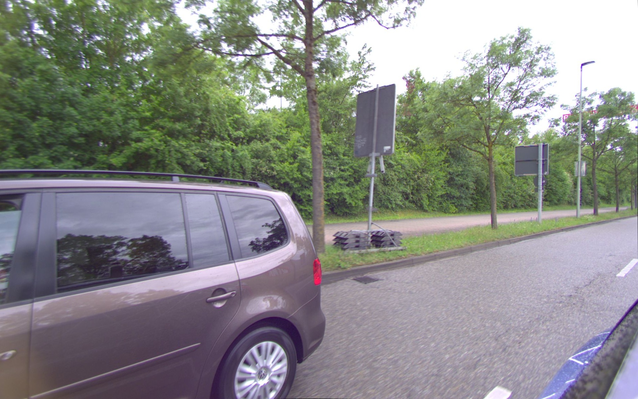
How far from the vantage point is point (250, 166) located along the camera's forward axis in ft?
42.8

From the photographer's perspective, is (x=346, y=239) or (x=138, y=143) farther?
(x=138, y=143)

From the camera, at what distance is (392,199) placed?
22.1 metres

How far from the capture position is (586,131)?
24.4 metres

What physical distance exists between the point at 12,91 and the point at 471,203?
1135 inches

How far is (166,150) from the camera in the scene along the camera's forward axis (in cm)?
1186

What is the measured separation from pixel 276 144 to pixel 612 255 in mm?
11720

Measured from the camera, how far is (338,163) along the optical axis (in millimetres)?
17610

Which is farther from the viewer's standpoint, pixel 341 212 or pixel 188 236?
pixel 341 212

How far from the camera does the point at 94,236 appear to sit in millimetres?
2495

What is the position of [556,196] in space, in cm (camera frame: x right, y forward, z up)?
(3015, 4109, -11)

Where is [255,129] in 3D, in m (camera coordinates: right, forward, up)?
(-2.67, 14.88, 2.87)

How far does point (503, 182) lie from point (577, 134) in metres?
6.06

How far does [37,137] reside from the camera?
9521mm

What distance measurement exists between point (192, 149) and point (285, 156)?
4.33 metres

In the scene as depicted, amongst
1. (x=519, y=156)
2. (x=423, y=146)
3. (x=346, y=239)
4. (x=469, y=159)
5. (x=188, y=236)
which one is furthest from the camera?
(x=469, y=159)

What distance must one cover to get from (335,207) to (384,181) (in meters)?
4.99

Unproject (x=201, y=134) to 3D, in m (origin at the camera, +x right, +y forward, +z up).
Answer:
(-4.75, 13.87, 2.46)

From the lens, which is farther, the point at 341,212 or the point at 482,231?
the point at 341,212

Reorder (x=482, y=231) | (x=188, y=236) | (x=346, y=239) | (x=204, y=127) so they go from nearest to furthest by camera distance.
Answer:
(x=188, y=236) → (x=346, y=239) → (x=482, y=231) → (x=204, y=127)

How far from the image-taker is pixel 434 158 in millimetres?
23982

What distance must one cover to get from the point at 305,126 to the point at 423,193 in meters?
11.3

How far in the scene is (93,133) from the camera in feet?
34.8
